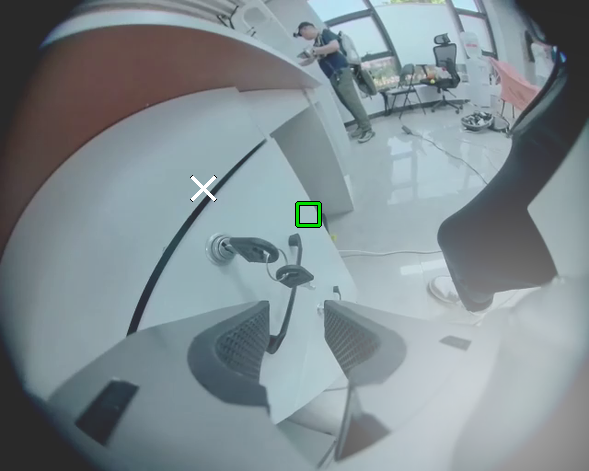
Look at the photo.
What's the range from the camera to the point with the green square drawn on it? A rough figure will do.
22 cm
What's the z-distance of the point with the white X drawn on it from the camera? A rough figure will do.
8 cm
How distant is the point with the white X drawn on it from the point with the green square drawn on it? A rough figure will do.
16 cm
